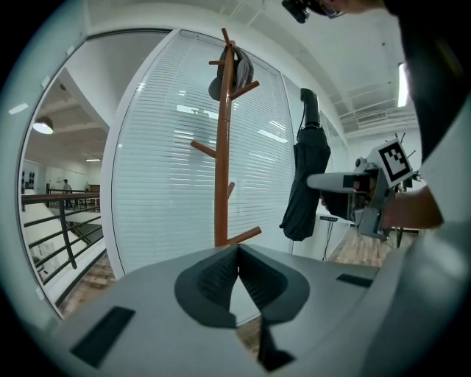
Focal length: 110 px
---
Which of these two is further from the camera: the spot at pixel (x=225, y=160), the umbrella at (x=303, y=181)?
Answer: spot at pixel (x=225, y=160)
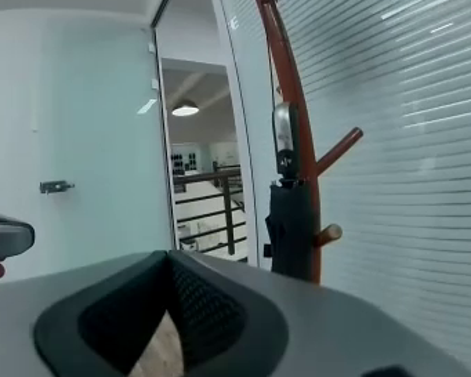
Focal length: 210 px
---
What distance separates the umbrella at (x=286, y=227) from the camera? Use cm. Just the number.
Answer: 26.5
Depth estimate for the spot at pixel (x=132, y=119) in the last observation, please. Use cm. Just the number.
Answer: 124.1
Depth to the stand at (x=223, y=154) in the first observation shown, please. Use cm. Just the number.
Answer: 24.4
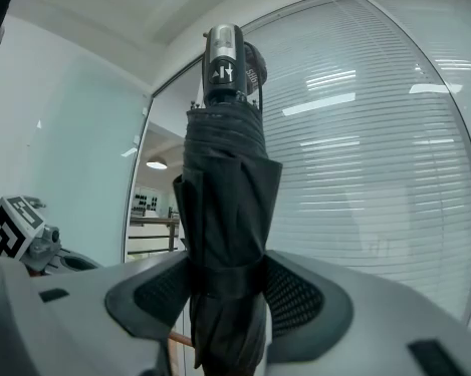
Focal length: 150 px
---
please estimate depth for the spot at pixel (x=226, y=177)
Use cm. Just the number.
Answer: 7.9
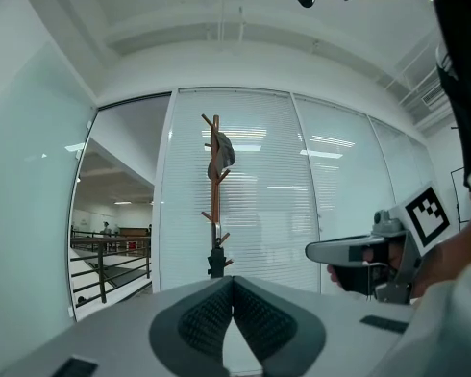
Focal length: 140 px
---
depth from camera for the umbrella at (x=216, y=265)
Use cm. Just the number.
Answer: 50.7
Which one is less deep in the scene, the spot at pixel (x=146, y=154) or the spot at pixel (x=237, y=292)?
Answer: spot at pixel (x=237, y=292)
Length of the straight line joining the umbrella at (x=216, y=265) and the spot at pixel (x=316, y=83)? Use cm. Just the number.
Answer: 192.6
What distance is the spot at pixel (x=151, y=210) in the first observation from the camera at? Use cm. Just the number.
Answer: 36.7
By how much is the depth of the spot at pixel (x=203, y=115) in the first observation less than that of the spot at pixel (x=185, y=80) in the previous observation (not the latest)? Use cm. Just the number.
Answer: 74.3
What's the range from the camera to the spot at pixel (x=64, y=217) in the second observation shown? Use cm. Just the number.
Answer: 98.8
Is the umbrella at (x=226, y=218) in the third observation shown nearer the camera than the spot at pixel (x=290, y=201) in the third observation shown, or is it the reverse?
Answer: umbrella at (x=226, y=218) in the third observation shown
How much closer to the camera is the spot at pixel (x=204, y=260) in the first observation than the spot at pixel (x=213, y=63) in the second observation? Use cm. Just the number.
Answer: 185.3
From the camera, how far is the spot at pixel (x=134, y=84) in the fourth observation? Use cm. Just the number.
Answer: 113.2
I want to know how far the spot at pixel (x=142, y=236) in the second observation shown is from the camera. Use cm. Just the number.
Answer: 133.4
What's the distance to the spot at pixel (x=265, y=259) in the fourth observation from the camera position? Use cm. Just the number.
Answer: 79.6
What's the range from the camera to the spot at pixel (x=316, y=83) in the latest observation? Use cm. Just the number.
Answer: 131.8
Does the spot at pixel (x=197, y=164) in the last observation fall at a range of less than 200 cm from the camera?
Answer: Yep.
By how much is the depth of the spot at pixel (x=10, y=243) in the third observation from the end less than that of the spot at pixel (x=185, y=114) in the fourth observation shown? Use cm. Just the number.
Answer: 96.3
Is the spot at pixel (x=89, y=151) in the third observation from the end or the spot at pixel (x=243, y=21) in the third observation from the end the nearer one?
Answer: spot at pixel (x=243, y=21) in the third observation from the end
